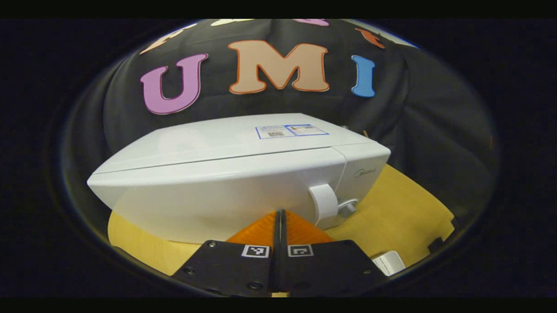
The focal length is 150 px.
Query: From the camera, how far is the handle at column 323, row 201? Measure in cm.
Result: The handle at column 323, row 201 sits about 12.9 cm away.
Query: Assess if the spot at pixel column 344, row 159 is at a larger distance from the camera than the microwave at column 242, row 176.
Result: yes
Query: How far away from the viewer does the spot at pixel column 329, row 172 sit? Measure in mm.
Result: It's roughly 132 mm from the lens.
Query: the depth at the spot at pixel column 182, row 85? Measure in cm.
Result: The spot at pixel column 182, row 85 sits about 35.9 cm away.
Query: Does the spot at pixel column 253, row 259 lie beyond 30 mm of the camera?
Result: yes
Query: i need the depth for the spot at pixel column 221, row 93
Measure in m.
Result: About 0.418 m from the camera.
